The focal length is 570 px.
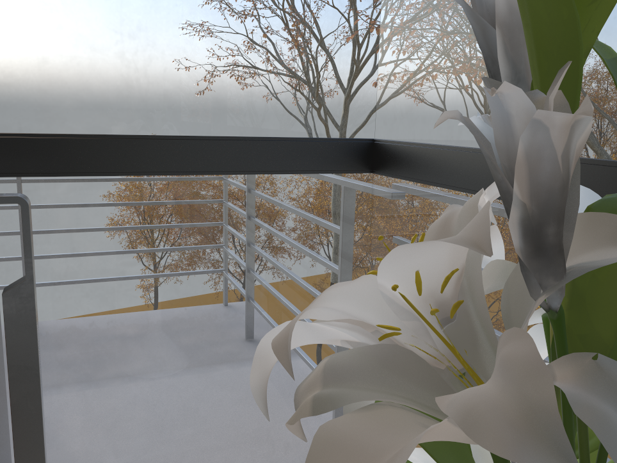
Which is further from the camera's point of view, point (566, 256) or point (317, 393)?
point (317, 393)

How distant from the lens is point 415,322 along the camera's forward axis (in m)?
0.33

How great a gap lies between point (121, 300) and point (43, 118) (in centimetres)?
118

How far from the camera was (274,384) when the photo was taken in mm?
6637

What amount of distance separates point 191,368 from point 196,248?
4.99ft

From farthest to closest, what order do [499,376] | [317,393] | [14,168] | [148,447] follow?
[148,447], [14,168], [317,393], [499,376]

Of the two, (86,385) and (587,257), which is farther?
(86,385)

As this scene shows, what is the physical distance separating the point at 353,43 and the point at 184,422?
59.6 ft

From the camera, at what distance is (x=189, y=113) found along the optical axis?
12.5ft

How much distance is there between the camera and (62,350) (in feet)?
20.2

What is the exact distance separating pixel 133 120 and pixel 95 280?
367 centimetres

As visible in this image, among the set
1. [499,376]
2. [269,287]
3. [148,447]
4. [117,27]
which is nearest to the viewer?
[499,376]

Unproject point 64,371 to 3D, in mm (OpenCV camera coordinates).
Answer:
(-2548, 1455, 5949)

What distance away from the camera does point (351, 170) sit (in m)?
1.52

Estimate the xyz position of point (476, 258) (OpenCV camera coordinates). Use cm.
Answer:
(9, 1, 31)

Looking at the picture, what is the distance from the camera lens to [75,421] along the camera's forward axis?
17.9 ft

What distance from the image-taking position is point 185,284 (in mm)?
3736

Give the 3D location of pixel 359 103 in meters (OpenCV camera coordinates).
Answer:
(0.38, -0.96, 4.23)

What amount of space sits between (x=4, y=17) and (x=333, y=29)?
2.12m

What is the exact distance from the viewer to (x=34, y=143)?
1.22 m

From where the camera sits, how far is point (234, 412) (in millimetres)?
6251

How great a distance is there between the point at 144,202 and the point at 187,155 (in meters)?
5.93

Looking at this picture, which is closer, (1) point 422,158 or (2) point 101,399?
(1) point 422,158
